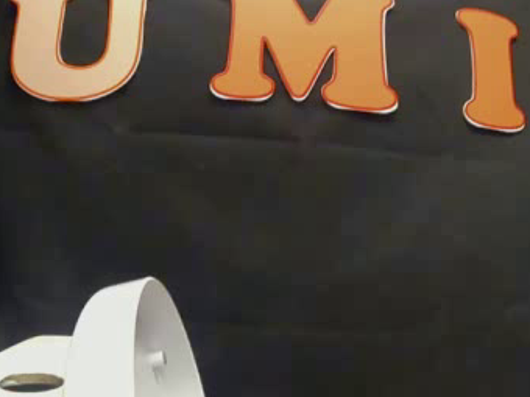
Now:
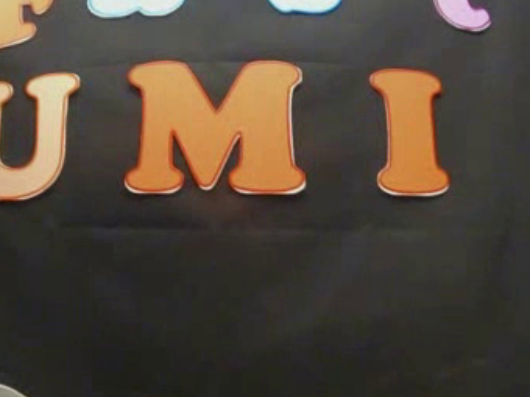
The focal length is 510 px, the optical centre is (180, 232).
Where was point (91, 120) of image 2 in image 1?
[170, 22]
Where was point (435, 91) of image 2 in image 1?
[513, 35]
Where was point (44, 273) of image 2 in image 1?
[107, 183]
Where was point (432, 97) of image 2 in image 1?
[510, 40]
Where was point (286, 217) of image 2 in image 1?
[372, 138]
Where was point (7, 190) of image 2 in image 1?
[67, 90]
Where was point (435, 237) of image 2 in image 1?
[511, 174]
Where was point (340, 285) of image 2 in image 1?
[425, 213]
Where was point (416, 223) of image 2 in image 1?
[495, 158]
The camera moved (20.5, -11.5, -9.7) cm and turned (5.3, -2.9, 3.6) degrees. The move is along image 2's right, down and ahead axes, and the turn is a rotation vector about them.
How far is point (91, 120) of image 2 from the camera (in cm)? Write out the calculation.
Match in image 1: (170, 22)
Lens distortion: too large to triangulate
Depth: about 111.1 cm
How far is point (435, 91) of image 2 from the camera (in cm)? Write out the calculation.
Match in image 1: (513, 35)
Lens distortion: too large to triangulate
Depth: about 104.5 cm
